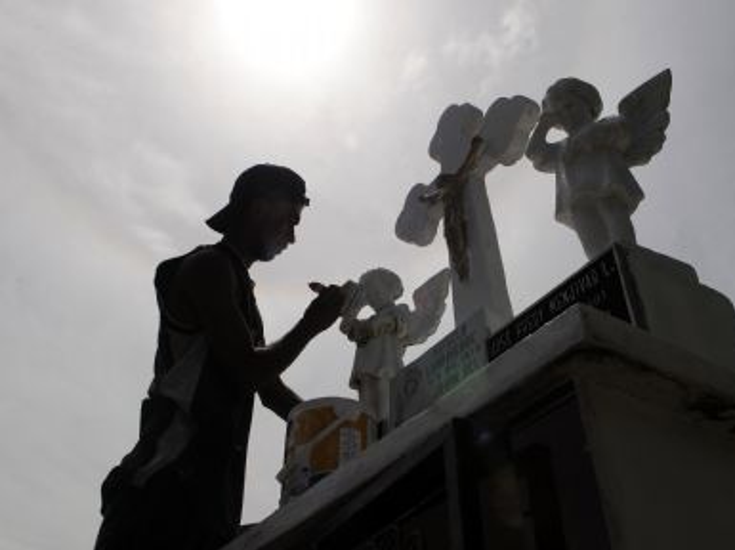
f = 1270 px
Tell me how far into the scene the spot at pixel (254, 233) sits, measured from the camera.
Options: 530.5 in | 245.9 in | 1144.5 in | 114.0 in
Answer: 114.0 in
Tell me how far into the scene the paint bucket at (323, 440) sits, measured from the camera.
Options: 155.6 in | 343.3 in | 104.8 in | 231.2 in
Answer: 104.8 in
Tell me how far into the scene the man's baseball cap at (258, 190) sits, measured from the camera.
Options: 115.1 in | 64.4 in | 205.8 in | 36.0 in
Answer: 115.1 in
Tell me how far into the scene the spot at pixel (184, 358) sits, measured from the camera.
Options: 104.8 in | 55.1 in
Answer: 104.8 in
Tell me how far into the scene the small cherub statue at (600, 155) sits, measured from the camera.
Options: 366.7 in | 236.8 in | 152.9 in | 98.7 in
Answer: 152.9 in
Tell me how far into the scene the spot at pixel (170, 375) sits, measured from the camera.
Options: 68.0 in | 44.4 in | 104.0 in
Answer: 104.0 in
